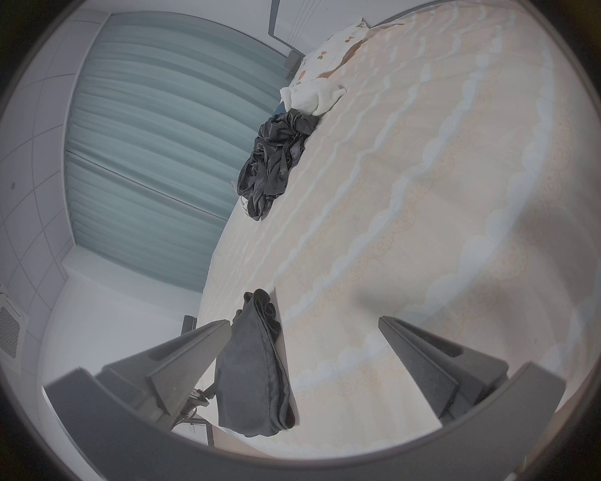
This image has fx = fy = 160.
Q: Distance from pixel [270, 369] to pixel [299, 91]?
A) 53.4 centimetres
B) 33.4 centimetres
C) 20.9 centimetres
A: A) 53.4 centimetres
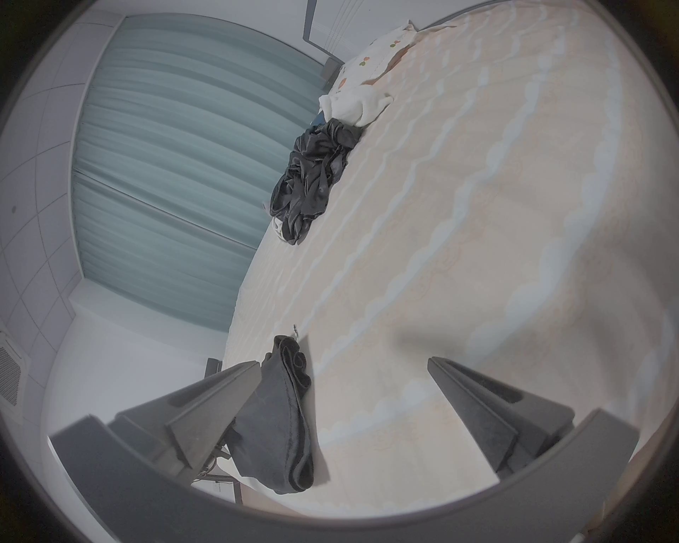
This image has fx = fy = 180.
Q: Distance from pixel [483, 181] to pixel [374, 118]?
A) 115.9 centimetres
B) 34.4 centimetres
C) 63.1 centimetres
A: B) 34.4 centimetres
